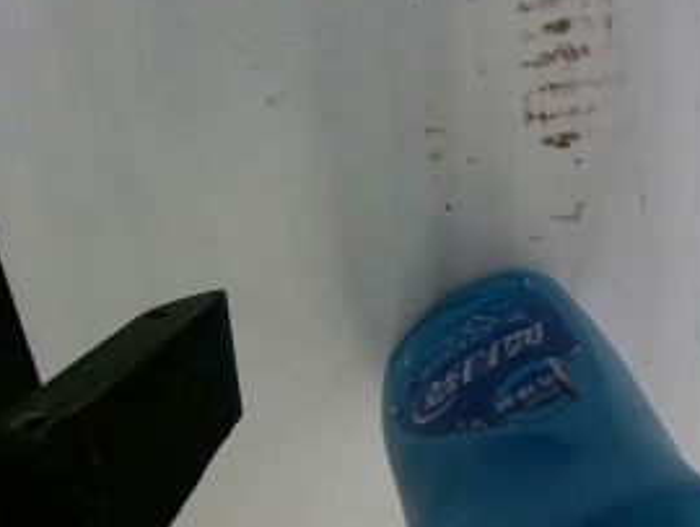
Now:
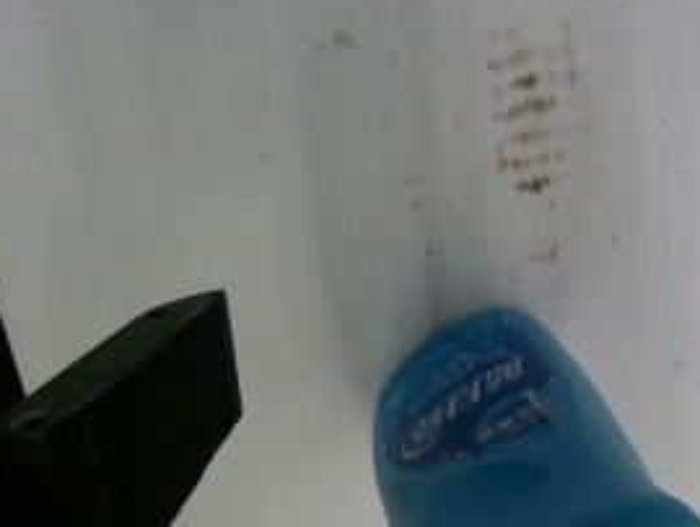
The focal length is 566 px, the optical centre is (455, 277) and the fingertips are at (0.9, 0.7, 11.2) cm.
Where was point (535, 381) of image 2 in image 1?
[558, 348]
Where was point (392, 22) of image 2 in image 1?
out of view
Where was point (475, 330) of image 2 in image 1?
[493, 292]
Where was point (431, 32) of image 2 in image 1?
out of view
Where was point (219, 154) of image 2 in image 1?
[226, 95]
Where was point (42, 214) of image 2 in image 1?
[42, 154]
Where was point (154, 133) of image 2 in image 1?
[158, 70]
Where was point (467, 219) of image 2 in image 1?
[489, 174]
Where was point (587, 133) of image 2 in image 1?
[620, 86]
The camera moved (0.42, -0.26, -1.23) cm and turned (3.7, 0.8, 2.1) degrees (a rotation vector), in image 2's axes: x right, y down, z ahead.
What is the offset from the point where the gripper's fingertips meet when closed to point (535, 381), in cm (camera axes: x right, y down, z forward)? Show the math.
Same point in image 1: (558, 348)
Lens distortion: small
Without the rotation = (558, 348) rotated by (-3.7, -0.8, -2.1) degrees = (554, 382)
Disparity in x = 554 - 535 = 19 px
Pixels from centre = 554 - 455 = 99 px
Depth = (focal length * move right - pixels from centre * move ahead) / disparity = (566 * 0.42 - 99 * (-1.23)) / 19 = (237.72 - (-121.77)) / 19 = 359.49 / 19 = 18.9 cm
Right of the camera = (x - centre x) * depth / focal length = (535 - 455) * 18.9 / 566 = 2.7 cm
Down from the camera = (y - centre y) * depth / focal length = (381 - 277) * 18.9 / 566 = 3.5 cm
From the fingertips = (right, down, depth) - fingertips = (2.7, 3.5, 18.9) - (0.9, 0.7, 11.2) = (1.8, 2.8, 7.7) cm
Between the fingers? no
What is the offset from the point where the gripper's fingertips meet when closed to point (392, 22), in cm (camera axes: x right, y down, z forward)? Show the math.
Same point in image 1: out of view, so can't triangulate
Depth by eye ≈ 23.5 cm
Right of the camera = (x - centre x) * depth / focal length = (392 - 455) * 23.5 / 566 = -2.6 cm
Down from the camera = (y - centre y) * depth / focal length = (22 - 277) * 23.5 / 566 = -10.6 cm
From the fingertips = (right, down, depth) - fingertips = (-2.6, -10.6, 23.5) - (0.9, 0.7, 11.2) = (-3.5, -11.3, 12.3) cm
Between the fingers? no
